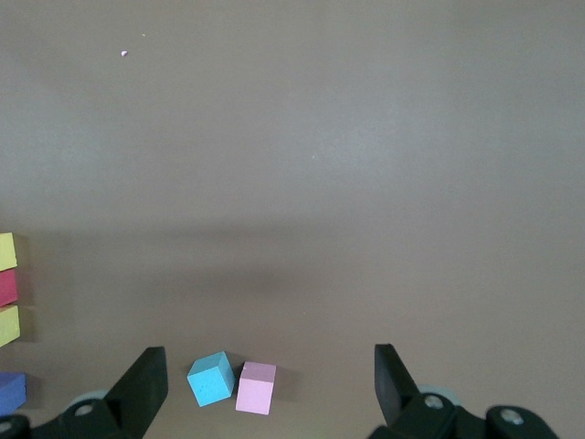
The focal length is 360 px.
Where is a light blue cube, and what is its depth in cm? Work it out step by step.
Pixel: (211, 379)
Endpoints: (204, 356), (219, 401)
Apparent span = sqrt((219 - 204)^2 + (401 - 356)^2) = 47 px
Real span ≈ 8.2 cm
Depth = focal length * real span / apparent span = 360 * 8.2 / 47 = 62.8 cm
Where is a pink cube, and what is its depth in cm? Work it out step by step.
Pixel: (257, 387)
Endpoints: (239, 385), (272, 390)
Apparent span = sqrt((272 - 239)^2 + (390 - 385)^2) = 33 px
Real span ≈ 5.8 cm
Depth = focal length * real span / apparent span = 360 * 5.8 / 33 = 63.3 cm
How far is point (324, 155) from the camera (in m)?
0.611
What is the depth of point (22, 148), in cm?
62.3
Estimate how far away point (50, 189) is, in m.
0.631
